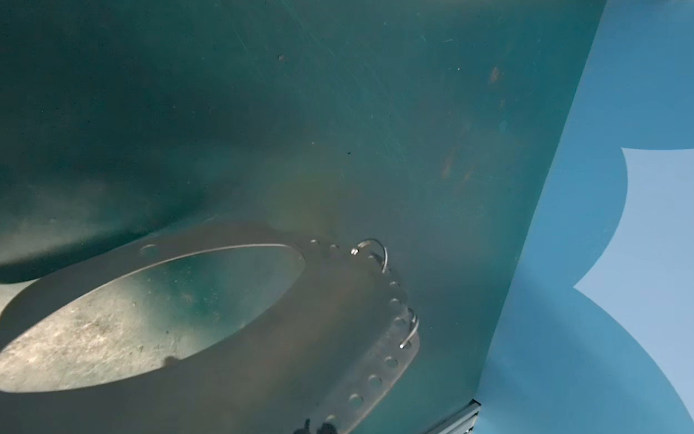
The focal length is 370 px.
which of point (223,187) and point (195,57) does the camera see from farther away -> point (223,187)
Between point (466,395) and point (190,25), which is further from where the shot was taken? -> point (466,395)
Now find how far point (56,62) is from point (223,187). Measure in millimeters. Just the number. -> 84
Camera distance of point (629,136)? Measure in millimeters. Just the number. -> 612
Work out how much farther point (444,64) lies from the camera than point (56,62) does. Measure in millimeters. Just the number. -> 191
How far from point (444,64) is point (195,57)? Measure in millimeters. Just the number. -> 217
